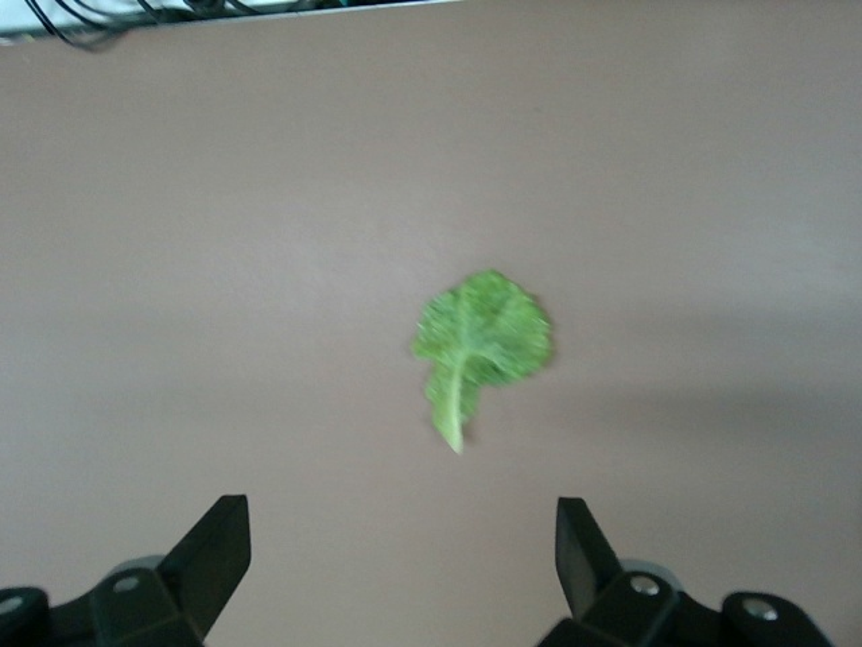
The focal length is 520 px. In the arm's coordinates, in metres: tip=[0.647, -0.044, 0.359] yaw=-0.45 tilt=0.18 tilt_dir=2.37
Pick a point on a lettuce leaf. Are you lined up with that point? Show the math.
Lettuce leaf: at (484, 339)
Spot straight below the gripper: (488, 380)
Gap right in the picture ≈ -0.002 m
Gap up in the picture ≈ 0.041 m
Picture right, in the arm's axes = (cos(yaw), sin(yaw)) = (cos(-0.45), sin(-0.45)) = (0.900, -0.435)
Picture up, in the arm's axes = (-sin(yaw), cos(yaw)) = (0.435, 0.900)
Move = gap right * picture right + gap up * picture up = -0.002 * (0.900, -0.435) + 0.041 * (0.435, 0.900) = (0.016, 0.038) m
New position = tip + move = (0.647, -0.044) + (0.016, 0.038) = (0.663, -0.006) m
Distance to move = sqrt(0.016^2 + 0.038^2) = 0.041 m
Lined up (within 0.02 m)? 0.041 >= 0.02, so no
